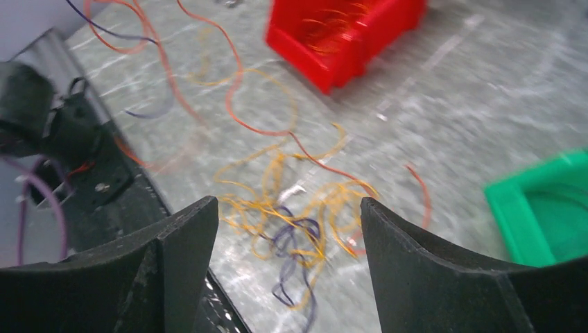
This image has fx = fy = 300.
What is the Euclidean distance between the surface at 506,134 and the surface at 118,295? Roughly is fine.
35 cm.

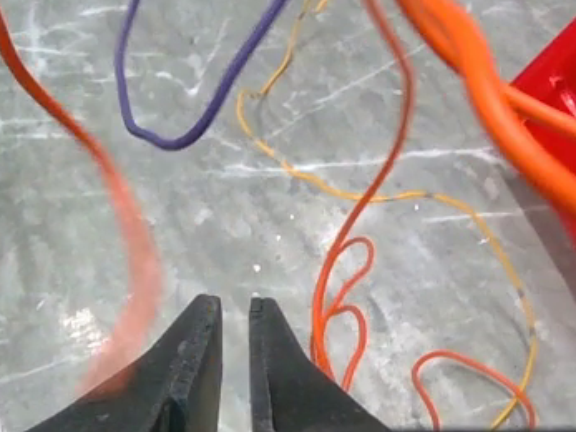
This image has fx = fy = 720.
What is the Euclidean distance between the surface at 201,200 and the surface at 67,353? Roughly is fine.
8 cm.

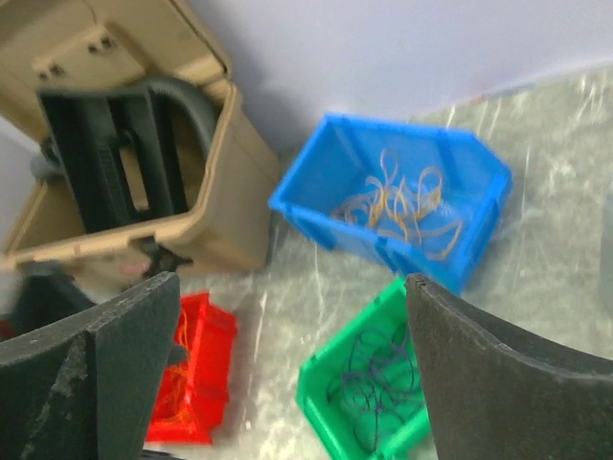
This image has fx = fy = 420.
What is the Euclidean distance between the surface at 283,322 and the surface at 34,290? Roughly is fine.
35 cm.

